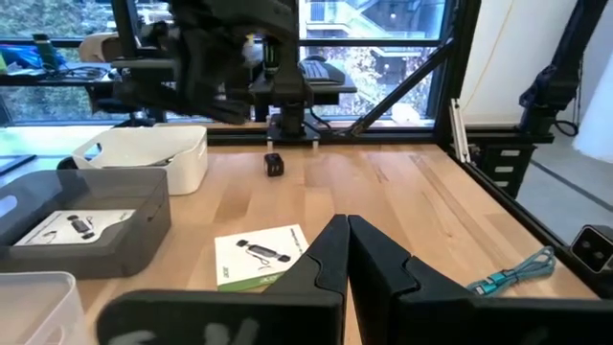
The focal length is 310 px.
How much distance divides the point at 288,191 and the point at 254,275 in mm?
220

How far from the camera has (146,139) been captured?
607mm

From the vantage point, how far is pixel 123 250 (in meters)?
0.347

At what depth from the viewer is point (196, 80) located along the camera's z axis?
28.8 centimetres

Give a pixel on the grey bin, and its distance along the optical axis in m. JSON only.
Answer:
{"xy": [78, 225], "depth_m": 0.418}

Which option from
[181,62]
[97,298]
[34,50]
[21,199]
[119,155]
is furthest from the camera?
[34,50]

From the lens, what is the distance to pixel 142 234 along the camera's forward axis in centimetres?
36.0

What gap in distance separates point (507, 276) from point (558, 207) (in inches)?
94.19

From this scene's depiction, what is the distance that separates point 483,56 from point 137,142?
294.8 cm

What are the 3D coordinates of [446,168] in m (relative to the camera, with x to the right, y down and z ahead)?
(0.287, -0.016, 0.645)

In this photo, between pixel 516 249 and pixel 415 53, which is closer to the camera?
pixel 516 249

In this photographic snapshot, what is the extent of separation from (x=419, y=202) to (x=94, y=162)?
1.884 feet

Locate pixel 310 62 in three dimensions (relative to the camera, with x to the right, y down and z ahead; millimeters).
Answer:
(6, -477, 1305)

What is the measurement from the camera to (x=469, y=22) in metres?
0.630

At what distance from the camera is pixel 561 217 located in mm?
2068

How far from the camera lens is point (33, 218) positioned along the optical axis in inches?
16.55

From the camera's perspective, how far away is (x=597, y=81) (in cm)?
289.4
